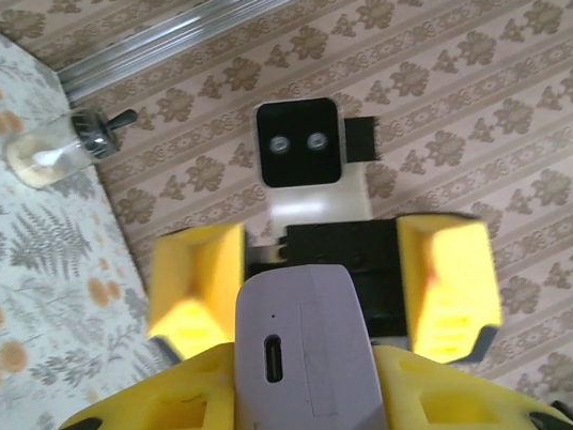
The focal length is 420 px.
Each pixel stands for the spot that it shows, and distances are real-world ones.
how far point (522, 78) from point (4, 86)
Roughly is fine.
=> 821 millimetres
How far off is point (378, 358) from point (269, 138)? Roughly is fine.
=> 139 millimetres
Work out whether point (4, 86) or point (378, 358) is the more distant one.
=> point (4, 86)
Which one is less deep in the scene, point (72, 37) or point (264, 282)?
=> point (264, 282)
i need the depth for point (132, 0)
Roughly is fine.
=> 674 millimetres
